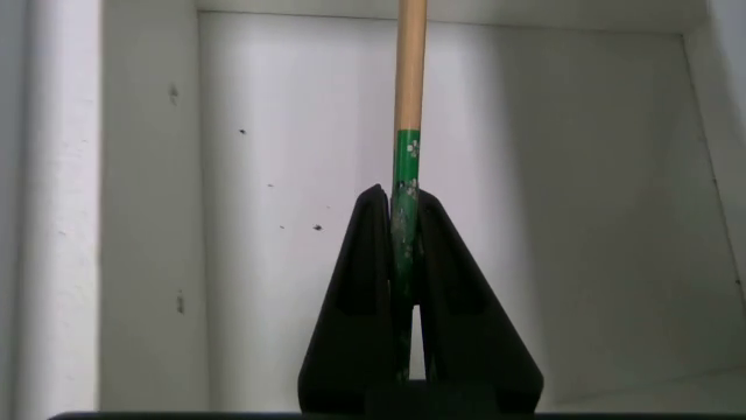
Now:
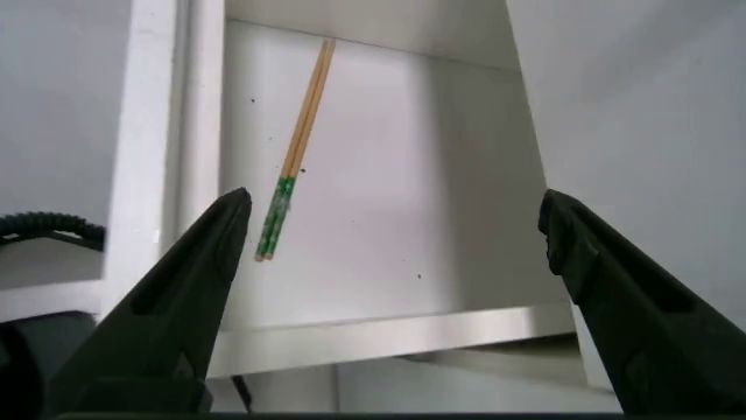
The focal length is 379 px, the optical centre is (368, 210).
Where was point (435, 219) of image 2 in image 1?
[514, 278]
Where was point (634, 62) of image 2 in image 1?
out of view
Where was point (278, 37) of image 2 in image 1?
[270, 29]
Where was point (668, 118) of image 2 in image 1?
out of view
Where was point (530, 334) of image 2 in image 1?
out of view
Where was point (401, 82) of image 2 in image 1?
[455, 71]
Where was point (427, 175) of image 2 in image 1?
[499, 212]
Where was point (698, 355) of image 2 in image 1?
on the gripper
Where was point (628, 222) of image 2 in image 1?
out of view
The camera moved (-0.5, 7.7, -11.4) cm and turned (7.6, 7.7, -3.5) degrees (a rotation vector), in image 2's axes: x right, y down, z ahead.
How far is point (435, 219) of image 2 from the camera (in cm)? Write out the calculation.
In image 1: (514, 278)
Lens distortion: small
With the camera's turn undone = (514, 278) rotated by (-7.6, -7.7, 3.5) degrees = (456, 335)
Shift in y = 335 - 219 = 116 px
Pixels from centre = 335 - 210 = 125 px
Depth = (focal length * move down - pixels from centre * move ahead) / shift = (379 * 7.7 - 125 * (-11.4)) / 116 = (2918.3 - (-1425)) / 116 = 4343.3 / 116 = 37.4 cm
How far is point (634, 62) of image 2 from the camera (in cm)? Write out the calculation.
In image 1: out of view, so can't triangulate
Depth ≈ 16.0 cm
